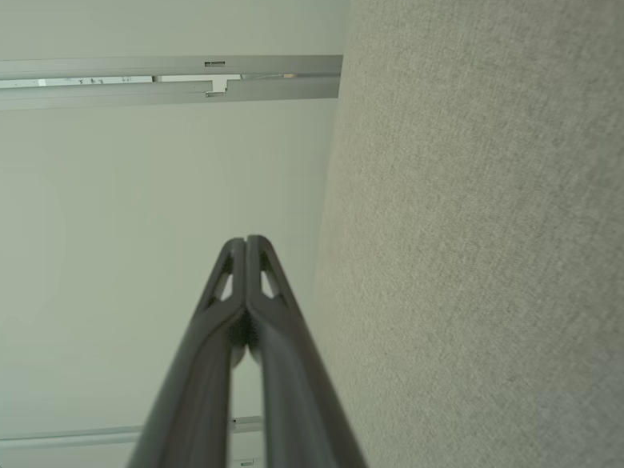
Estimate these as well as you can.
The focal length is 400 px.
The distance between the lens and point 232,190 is 30.1 in.
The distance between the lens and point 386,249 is 11.5 in.
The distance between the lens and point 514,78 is 6.8 in.
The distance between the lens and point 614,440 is 5.9 in.
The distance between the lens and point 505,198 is 7.2 in.
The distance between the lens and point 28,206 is 26.0 in.
